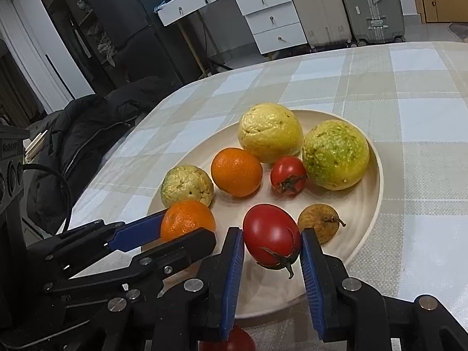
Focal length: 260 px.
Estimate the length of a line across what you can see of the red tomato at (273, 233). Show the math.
Real span ≈ 2.8 cm
Edges: (260, 265), (283, 210)
Span in pixels = √((283 - 260)² + (265 - 210)²) = 60 px
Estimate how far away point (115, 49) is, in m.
1.82
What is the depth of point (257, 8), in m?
1.38
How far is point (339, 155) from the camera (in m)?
0.15
